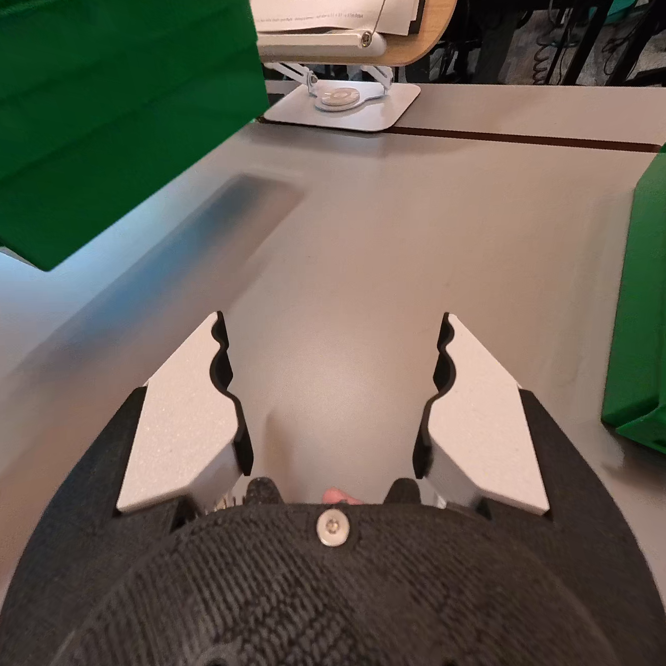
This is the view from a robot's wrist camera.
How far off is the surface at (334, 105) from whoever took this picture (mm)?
roughly 438mm
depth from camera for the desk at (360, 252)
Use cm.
roughly 27.1cm
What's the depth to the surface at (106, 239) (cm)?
roughly 32.9cm
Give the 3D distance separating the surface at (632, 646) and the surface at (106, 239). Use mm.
roughly 452mm
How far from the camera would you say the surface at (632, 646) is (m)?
roughly 0.041m
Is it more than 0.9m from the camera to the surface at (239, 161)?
no
